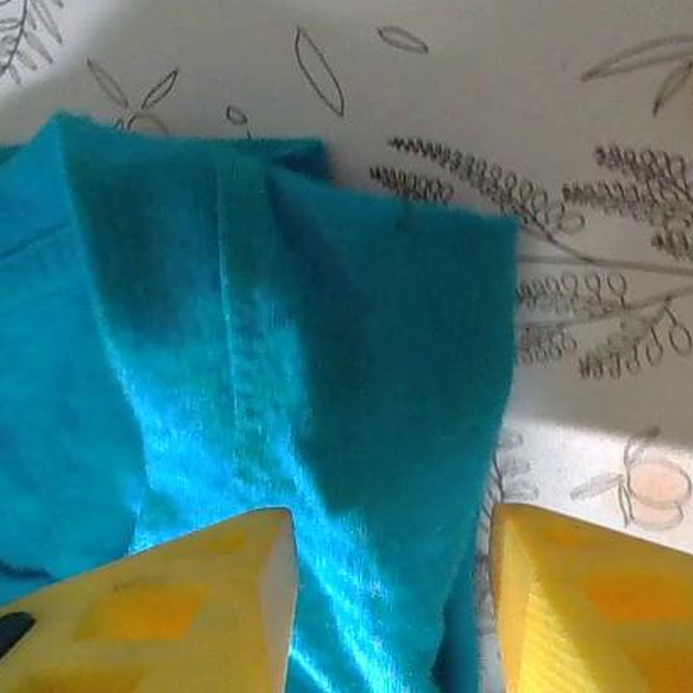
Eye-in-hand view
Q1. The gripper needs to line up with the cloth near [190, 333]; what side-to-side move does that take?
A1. Just about 32 mm to the left.

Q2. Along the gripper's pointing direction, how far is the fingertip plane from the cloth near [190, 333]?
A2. 23 mm in the pointing direction.

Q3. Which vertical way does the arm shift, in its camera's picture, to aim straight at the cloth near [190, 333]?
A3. Go up to aim at the cloth near [190, 333].

